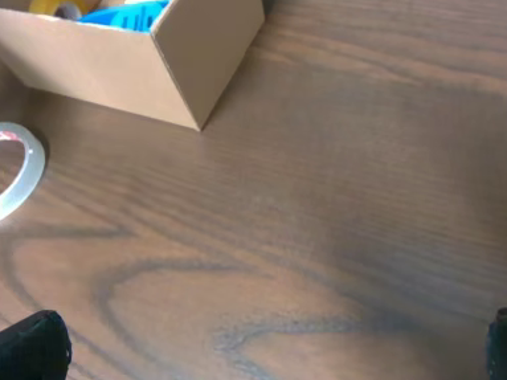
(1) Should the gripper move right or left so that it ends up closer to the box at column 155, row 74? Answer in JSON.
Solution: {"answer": "left"}
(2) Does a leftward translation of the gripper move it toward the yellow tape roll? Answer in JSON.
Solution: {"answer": true}
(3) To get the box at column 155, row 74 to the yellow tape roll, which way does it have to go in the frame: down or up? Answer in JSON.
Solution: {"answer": "up"}
